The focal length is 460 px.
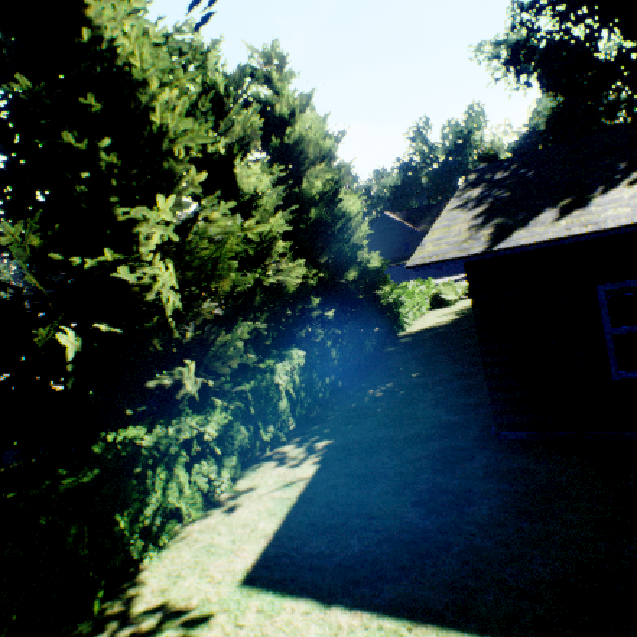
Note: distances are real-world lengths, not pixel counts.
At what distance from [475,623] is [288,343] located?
10.5 m

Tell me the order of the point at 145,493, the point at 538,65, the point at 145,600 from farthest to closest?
the point at 538,65 > the point at 145,493 > the point at 145,600

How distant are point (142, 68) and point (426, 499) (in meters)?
9.50

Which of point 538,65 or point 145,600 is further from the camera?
point 538,65

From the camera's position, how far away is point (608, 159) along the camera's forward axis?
857 cm

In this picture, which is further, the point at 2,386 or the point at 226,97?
the point at 226,97

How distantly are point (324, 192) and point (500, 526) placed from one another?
16.6 meters

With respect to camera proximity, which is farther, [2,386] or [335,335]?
[335,335]

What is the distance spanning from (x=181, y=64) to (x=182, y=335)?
6727 millimetres

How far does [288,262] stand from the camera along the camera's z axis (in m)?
16.4

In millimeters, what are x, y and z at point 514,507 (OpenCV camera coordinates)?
(2772, 2635, 6493)

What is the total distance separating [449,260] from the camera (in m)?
7.25

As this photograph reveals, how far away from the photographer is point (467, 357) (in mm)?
15514

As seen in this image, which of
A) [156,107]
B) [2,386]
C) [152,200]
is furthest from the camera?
[152,200]

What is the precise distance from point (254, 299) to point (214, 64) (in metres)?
9.12

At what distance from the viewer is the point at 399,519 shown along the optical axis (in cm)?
692

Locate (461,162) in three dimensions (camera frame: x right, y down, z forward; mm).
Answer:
(24624, -26855, 76099)

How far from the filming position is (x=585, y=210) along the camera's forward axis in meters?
6.75

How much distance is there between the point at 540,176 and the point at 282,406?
7670 mm

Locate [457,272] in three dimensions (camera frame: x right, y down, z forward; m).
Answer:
(19.47, -6.57, 63.00)

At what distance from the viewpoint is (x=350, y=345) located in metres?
16.1

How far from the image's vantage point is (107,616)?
6.39 m

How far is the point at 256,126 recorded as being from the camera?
572 inches
